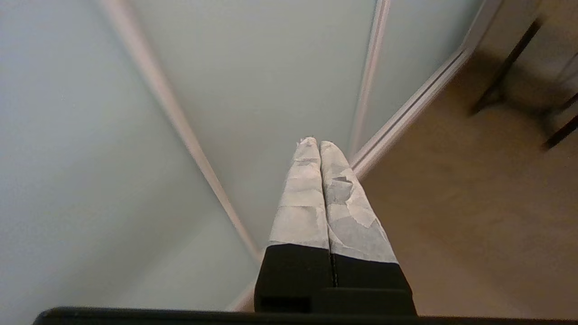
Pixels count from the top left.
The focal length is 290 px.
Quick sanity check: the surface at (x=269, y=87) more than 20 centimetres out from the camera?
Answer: Yes
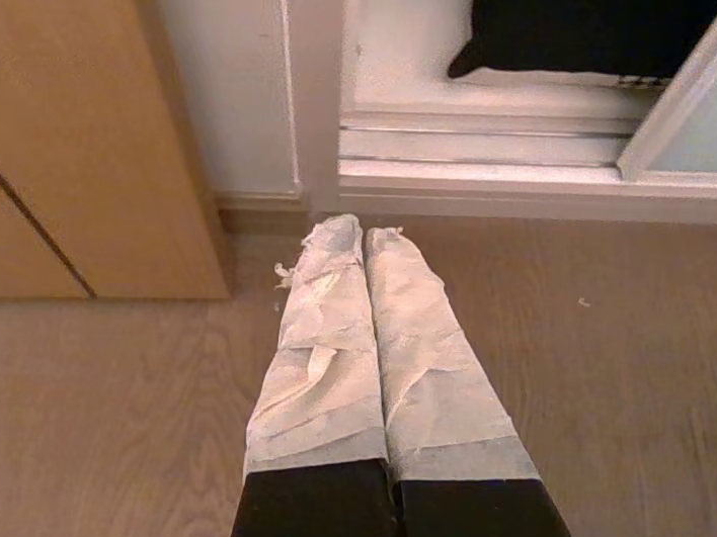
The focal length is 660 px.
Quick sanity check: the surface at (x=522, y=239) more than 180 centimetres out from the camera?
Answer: No
